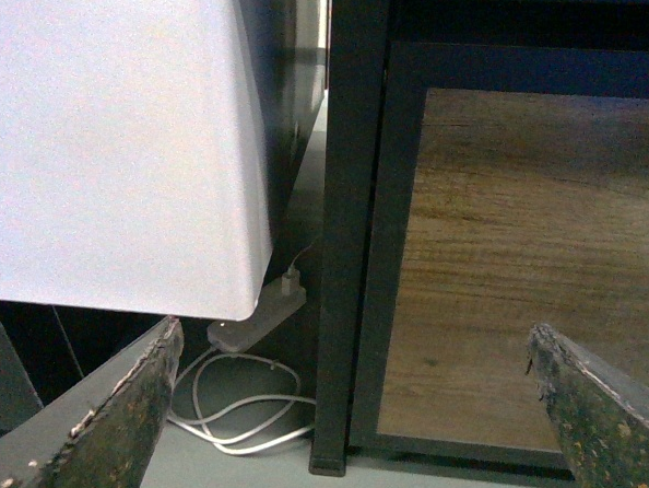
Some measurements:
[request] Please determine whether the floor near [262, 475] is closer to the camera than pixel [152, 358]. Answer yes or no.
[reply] no
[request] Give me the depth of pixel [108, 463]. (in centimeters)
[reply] Estimated at 7.1 centimeters.
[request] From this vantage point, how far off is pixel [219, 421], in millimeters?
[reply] Looks like 691 millimeters.
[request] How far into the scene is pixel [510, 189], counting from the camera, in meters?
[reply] Maybe 0.339 meters.
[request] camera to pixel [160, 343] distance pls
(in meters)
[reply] I'd estimate 0.086 meters.
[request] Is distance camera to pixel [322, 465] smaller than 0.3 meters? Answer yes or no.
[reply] no
